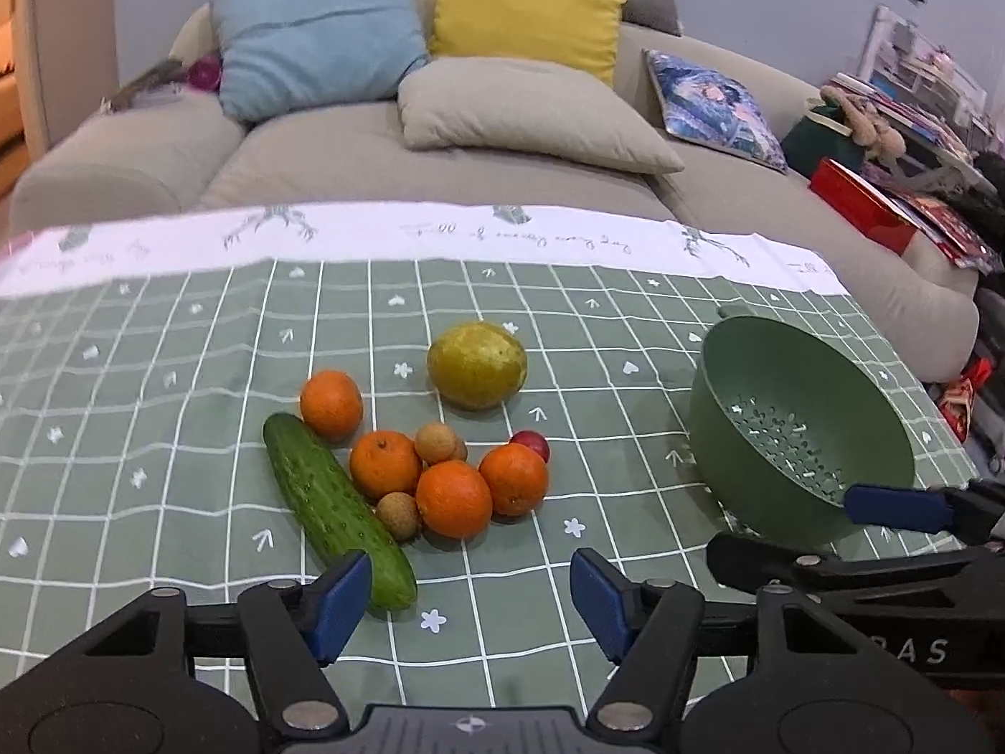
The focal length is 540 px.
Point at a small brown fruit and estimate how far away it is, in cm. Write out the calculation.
Position in the image: (397, 511)
Endpoints: (385, 495), (416, 535)
Apparent size = √((416 − 385)² + (535 − 495)²) = 51 px
Actual size ≈ 2.9 cm
Distance from the camera = focal length × actual size ÷ apparent size = 540 × 2.9 ÷ 51 = 30.7 cm
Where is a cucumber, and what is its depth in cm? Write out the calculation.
Position in the image: (337, 521)
Endpoints: (305, 536), (361, 496)
Apparent size = √((361 − 305)² + (536 − 496)²) = 69 px
Actual size ≈ 3.8 cm
Distance from the camera = focal length × actual size ÷ apparent size = 540 × 3.8 ÷ 69 = 29.7 cm
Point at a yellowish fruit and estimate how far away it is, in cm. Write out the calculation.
Position in the image: (476, 363)
Endpoints: (438, 391), (514, 337)
Apparent size = √((514 − 438)² + (391 − 337)²) = 93 px
Actual size ≈ 6.4 cm
Distance from the camera = focal length × actual size ÷ apparent size = 540 × 6.4 ÷ 93 = 37.2 cm
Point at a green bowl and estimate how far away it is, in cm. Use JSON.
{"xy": [788, 424], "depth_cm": 41.4}
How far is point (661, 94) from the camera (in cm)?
100.2
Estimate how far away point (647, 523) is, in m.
0.34
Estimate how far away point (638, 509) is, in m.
0.34
